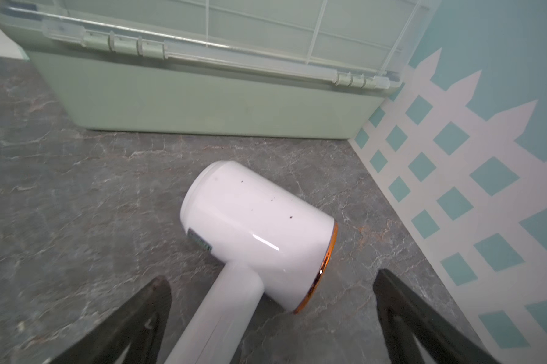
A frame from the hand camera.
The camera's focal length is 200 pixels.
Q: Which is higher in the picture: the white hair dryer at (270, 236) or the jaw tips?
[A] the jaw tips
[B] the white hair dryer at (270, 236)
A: B
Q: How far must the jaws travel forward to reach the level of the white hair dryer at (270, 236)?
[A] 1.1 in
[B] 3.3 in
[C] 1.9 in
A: C
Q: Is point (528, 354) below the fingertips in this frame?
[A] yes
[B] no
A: A
